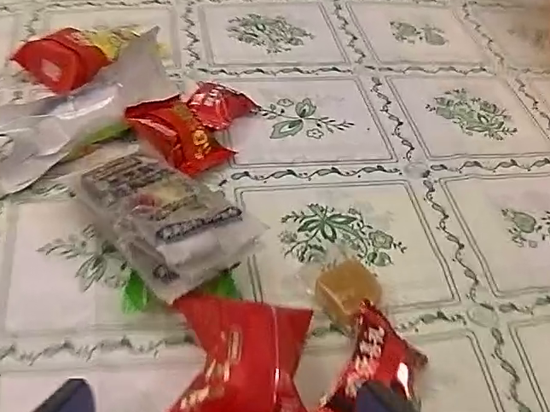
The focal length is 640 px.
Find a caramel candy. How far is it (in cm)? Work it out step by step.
Pixel: (345, 288)
Edges: (323, 311), (370, 271)
Size in pixels = sqrt((370 - 323)^2 + (311 - 271)^2) = 62 px
Physical size: about 2.4 cm
Distance = focal length * physical size / size in pixels = 640 * 2.4 / 62 = 24.8 cm
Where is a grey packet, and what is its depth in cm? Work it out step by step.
Pixel: (170, 214)
Edges: (121, 256), (198, 181)
Size in pixels = sqrt((198 - 121)^2 + (256 - 181)^2) = 107 px
Physical size: about 4.1 cm
Distance = focal length * physical size / size in pixels = 640 * 4.1 / 107 = 24.5 cm
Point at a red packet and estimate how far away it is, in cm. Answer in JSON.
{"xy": [243, 376], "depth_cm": 18.6}
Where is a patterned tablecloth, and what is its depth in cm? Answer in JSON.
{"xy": [503, 142], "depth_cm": 31.5}
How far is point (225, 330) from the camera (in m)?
0.198
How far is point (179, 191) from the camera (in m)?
0.236
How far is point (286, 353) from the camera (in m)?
0.197
